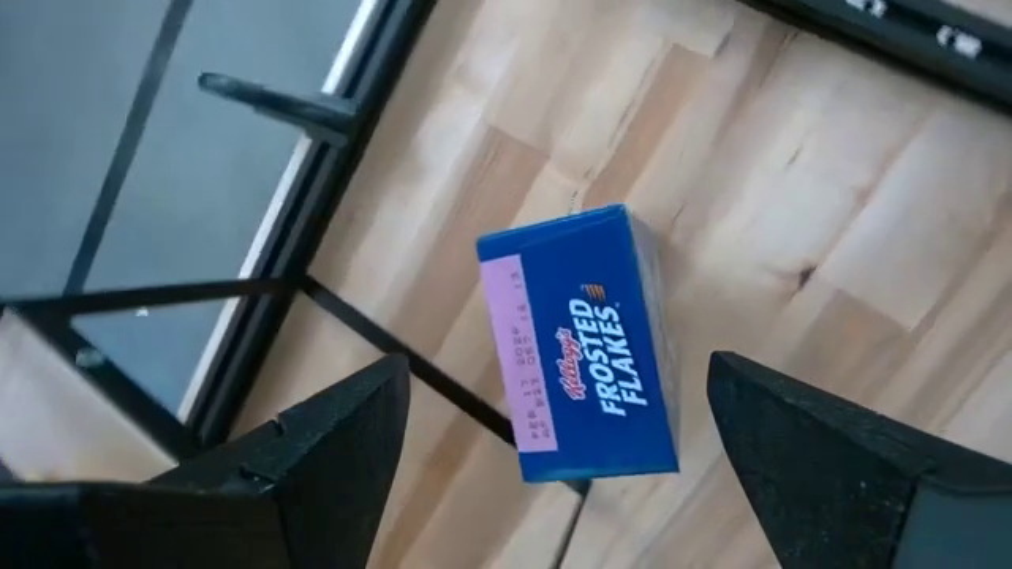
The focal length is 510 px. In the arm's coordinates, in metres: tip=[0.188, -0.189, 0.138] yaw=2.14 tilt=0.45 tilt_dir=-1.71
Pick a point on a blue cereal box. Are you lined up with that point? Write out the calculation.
Blue cereal box: at (571, 274)
Where the gripper would land: (593, 347)
Offset right in the picture ≈ -0.006 m
Offset up in the picture ≈ 0.020 m
Picture right, in the arm's axes = (cos(yaw), sin(yaw)) = (cos(2.14), sin(2.14)) = (-0.539, 0.842)
Picture up, in the arm's axes = (-sin(yaw), cos(yaw)) = (-0.842, -0.539)
Move = offset right × picture right + offset up × picture up = -0.006 × (-0.539, 0.842) + 0.020 × (-0.842, -0.539) = (-0.014, -0.016) m
New position = tip + move = (0.188, -0.189) + (-0.014, -0.016) = (0.174, -0.205) m
Length of the move = √((-0.014)² + (-0.016)²) = 0.021 m
Lined up (within 0.02 m)? 0.021 ≥ 0.02, so no
